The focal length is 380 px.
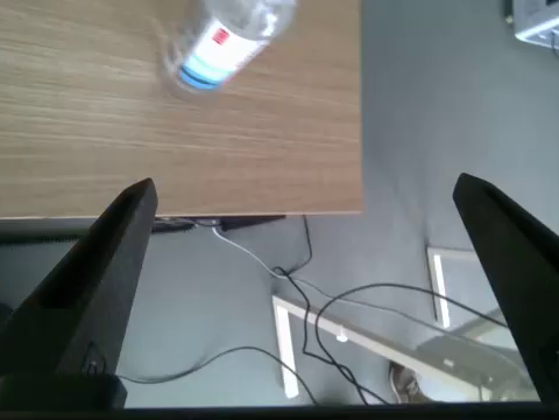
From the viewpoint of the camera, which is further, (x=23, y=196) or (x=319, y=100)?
(x=319, y=100)

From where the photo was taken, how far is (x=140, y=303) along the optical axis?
42.06 inches

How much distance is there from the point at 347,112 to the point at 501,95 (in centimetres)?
186.9

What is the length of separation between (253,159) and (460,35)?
182.4 centimetres

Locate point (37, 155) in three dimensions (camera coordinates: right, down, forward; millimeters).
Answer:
(-194, -43, 296)

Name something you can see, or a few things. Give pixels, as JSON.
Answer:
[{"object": "clear bottle", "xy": [234, 34]}]

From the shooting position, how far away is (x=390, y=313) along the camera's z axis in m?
1.537

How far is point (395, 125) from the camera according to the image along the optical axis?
1571 mm

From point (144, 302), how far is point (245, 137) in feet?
2.793

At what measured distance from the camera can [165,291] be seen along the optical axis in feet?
3.634

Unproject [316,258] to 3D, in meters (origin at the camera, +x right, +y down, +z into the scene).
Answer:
(0.131, 0.174, 1.366)

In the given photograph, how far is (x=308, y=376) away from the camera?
1.321 meters

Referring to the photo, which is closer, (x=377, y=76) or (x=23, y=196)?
(x=23, y=196)

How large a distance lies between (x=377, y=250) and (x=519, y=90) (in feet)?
4.208

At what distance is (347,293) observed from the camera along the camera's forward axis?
135.8 cm

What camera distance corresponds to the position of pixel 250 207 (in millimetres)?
386

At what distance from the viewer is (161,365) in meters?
1.095

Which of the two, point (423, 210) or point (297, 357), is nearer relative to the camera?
point (297, 357)
